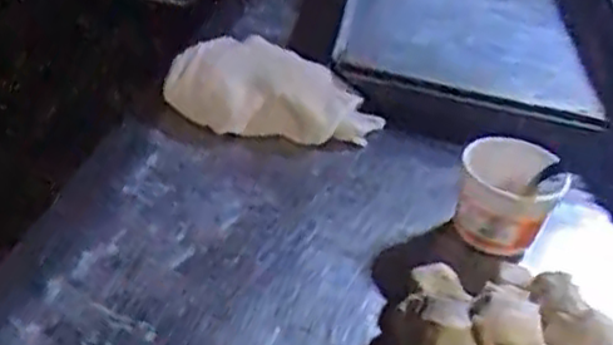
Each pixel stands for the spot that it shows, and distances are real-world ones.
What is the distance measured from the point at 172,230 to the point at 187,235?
1.5 centimetres

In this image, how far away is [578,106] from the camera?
3.022 ft

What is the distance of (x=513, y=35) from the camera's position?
3.978 ft

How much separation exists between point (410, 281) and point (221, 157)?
0.880ft

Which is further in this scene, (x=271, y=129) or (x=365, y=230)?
(x=271, y=129)

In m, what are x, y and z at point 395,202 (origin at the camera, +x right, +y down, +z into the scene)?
(0.084, 0.029, 0.802)

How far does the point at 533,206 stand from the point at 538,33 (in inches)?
20.48

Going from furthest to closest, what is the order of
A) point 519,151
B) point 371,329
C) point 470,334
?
point 519,151 > point 371,329 > point 470,334

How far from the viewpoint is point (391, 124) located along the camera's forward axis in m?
0.895

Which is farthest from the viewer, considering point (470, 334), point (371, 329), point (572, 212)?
point (572, 212)

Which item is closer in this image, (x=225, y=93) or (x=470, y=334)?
(x=470, y=334)

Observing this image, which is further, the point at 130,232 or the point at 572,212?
the point at 572,212

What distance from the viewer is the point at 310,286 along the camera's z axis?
2.316ft

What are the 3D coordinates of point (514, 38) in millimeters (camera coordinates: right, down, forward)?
(290, -187, 1207)

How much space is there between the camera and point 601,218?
33.00 inches

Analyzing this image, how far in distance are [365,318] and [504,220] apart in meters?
0.153

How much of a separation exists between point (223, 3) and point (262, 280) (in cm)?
70.4

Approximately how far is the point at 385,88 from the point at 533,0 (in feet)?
1.129

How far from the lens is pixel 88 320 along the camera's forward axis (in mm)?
615

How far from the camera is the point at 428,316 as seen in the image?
0.627m

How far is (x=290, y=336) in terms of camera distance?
66.3cm

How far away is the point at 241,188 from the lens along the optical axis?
809 millimetres

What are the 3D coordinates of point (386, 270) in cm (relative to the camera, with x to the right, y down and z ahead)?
(6.8, 8.3, 71.3)
